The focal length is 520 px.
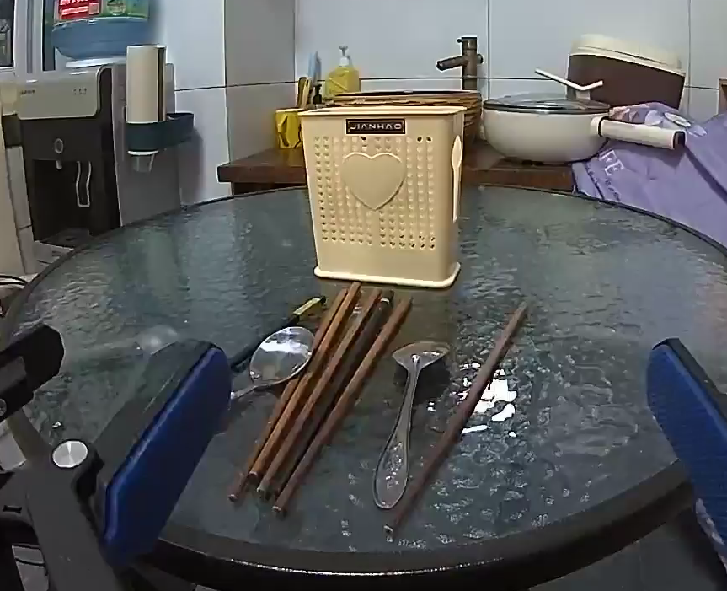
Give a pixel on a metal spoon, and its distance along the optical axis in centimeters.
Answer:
(406, 416), 29.5 centimeters

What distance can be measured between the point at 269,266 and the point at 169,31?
937 millimetres

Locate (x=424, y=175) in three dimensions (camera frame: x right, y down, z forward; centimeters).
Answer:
(5.0, -9.9, 42.1)

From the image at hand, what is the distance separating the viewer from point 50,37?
1073 mm

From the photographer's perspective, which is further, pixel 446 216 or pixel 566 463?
pixel 446 216

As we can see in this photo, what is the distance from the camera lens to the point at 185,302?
18.04 inches

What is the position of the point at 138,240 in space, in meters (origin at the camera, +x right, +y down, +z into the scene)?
(-0.294, -0.059, 0.631)

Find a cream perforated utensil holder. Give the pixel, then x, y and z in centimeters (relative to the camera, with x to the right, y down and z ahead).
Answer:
(382, 197), at (1.6, -8.4, 44.2)

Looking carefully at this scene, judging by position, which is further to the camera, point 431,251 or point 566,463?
point 431,251

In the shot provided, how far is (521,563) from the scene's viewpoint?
192mm

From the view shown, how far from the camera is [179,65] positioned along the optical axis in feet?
3.766

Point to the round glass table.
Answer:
(605, 288)

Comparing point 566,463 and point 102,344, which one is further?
point 102,344

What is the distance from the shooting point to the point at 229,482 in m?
0.247

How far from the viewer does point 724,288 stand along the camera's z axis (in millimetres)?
398

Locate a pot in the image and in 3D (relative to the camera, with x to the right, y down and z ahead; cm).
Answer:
[541, 133], at (34.7, -31.2, 93.7)

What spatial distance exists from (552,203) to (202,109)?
0.879 metres

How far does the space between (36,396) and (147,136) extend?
84.9cm

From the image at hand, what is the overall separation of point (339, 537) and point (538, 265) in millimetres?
371

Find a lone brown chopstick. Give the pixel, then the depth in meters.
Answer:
(451, 436), 0.275 meters

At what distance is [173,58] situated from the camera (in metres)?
1.145

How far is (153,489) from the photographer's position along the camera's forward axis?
84 mm
